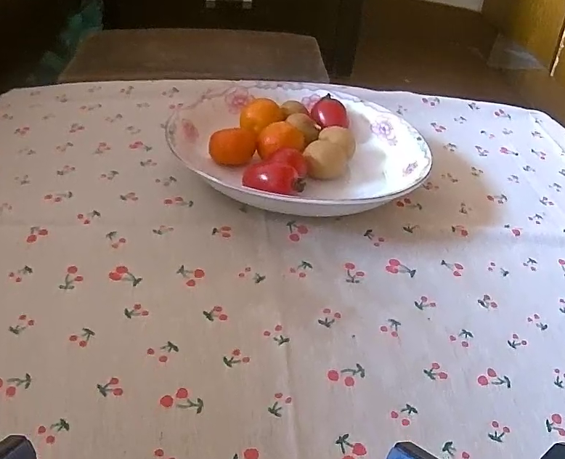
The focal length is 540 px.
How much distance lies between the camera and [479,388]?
0.260 metres

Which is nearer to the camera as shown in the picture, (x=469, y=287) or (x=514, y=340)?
(x=514, y=340)

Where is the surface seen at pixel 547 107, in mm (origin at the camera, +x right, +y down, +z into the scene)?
(637, -312, 1176)

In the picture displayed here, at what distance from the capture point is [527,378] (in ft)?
0.880

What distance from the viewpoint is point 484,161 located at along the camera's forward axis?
0.452 m

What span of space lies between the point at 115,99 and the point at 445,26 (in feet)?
4.173

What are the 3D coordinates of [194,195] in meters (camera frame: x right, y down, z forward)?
(-0.059, -0.024, 0.365)

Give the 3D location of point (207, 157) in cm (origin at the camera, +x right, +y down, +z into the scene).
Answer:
(-5.3, -5.2, 38.5)

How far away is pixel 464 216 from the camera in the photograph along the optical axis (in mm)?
381

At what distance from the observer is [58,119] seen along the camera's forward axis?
1.477 feet

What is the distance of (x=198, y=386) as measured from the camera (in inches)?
9.54

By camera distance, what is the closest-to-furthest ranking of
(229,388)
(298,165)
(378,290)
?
(229,388) < (378,290) < (298,165)

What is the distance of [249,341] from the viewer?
0.878 feet

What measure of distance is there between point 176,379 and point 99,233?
0.120 metres

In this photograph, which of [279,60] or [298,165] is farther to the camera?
[279,60]

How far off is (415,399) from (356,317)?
5.9 cm

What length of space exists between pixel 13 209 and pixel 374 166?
0.851 feet

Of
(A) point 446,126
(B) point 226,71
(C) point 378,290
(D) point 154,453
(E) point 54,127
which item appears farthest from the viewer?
(B) point 226,71

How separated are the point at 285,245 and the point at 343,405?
0.385ft

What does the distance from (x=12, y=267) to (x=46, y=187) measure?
0.086m

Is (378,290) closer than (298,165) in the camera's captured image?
Yes

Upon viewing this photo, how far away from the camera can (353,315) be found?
29.2 centimetres

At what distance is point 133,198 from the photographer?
1.161ft
